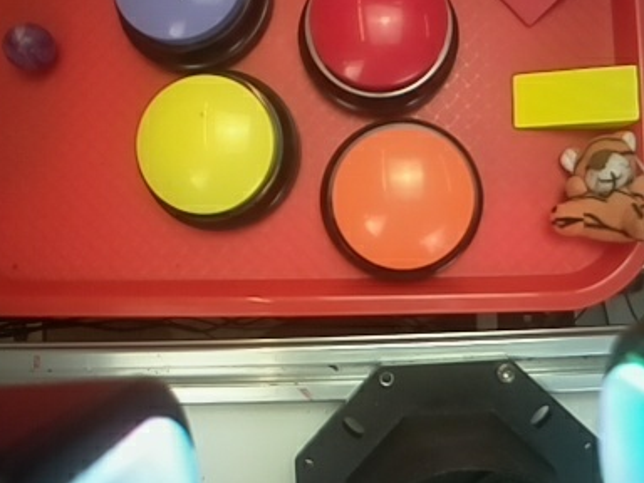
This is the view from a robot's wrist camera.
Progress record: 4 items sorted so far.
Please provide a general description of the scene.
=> A red tray holds four round, domed buttons in blue, red, yellow and orange, along with a yellow block, a small tiger toy and a purple ball. Below the tray are a metal rail and a black mechanical part on a white surface. Parts of the gripper are visible at the lower left and right edges.
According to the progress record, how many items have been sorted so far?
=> 4 items
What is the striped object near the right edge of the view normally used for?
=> It is a toy that is normally used for play.
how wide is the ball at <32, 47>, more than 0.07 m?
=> No.
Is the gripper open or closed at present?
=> The gripper is open.
